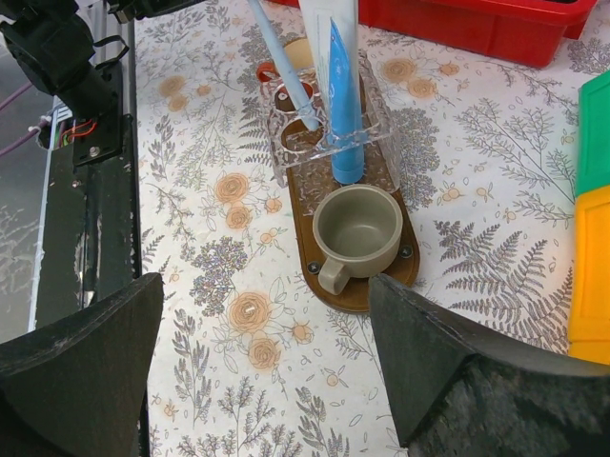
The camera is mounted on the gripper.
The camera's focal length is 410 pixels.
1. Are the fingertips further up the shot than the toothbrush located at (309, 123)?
no
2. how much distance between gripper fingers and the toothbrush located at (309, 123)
21.3 centimeters
